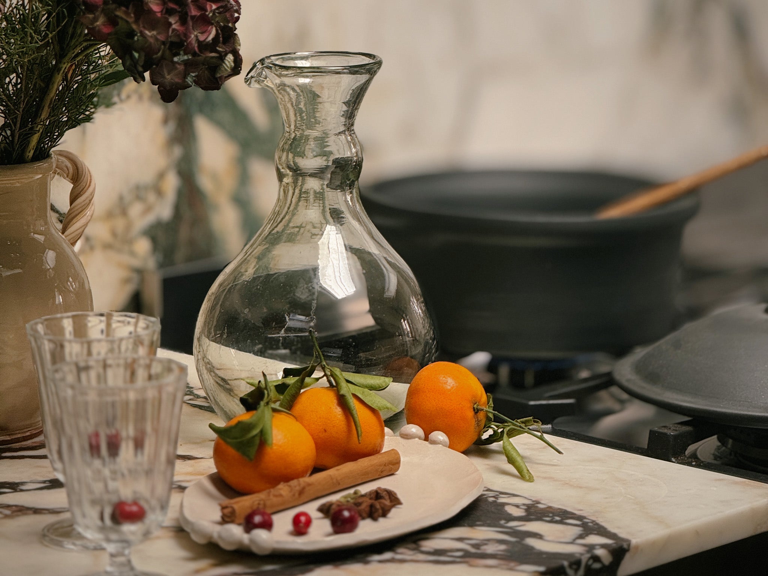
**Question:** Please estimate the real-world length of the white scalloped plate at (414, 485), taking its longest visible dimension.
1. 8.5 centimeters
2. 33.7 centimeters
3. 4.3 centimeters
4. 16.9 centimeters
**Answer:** 4. 16.9 centimeters

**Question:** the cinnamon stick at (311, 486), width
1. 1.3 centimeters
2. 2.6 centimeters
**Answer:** 1. 1.3 centimeters

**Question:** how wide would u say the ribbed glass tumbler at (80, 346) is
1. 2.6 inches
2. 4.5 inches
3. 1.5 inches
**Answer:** 1. 2.6 inches

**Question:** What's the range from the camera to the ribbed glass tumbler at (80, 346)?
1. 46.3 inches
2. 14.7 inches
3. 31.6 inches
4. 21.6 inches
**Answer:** 3. 31.6 inches

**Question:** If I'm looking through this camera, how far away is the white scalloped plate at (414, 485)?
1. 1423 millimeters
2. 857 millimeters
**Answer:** 2. 857 millimeters

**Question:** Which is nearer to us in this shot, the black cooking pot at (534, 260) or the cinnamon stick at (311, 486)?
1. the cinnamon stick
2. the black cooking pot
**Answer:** 1. the cinnamon stick

